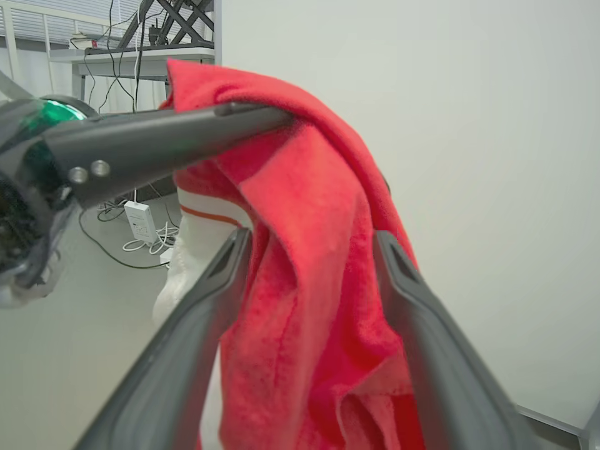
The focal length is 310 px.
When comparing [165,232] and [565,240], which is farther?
[165,232]

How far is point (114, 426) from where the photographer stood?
2.00 inches

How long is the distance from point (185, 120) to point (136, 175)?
23 millimetres

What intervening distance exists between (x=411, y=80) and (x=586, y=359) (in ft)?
2.060

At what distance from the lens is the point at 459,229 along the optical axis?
59.8 cm

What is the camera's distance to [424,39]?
0.539 metres

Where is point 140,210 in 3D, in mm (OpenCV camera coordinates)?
(-625, -55, 1225)

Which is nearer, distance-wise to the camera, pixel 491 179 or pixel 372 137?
pixel 491 179

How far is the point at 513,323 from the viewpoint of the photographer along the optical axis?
0.591m

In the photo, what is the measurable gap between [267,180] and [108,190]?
49 mm

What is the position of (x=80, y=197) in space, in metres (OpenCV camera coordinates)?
(-0.064, -0.008, 0.091)

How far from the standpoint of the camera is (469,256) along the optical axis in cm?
60.0

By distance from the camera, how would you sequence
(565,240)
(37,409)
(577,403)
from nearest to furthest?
1. (565,240)
2. (577,403)
3. (37,409)

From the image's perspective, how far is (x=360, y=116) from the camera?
2.102 ft

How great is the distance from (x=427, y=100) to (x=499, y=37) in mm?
146

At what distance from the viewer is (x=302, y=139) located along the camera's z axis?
0.357 feet

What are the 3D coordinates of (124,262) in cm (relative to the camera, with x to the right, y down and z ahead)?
(-70.6, 15.2, 125.5)

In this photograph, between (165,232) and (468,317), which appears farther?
(165,232)

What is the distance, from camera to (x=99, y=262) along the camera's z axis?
1.255 meters

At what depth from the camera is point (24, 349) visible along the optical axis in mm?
825

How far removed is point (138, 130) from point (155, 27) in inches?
61.98

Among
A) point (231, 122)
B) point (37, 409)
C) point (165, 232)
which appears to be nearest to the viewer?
point (231, 122)

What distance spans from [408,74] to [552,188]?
1.079 feet
